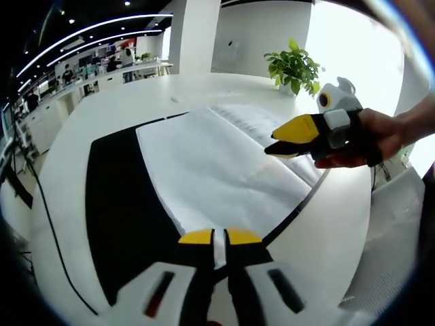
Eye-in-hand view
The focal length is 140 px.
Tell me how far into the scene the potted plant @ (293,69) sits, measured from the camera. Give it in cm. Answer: 60.8 cm
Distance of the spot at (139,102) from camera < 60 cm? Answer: yes
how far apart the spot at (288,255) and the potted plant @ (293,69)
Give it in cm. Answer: 88.1 cm
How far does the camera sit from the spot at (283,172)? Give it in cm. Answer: 20.7 cm
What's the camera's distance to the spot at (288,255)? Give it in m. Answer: 0.122 m
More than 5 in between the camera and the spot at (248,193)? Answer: yes
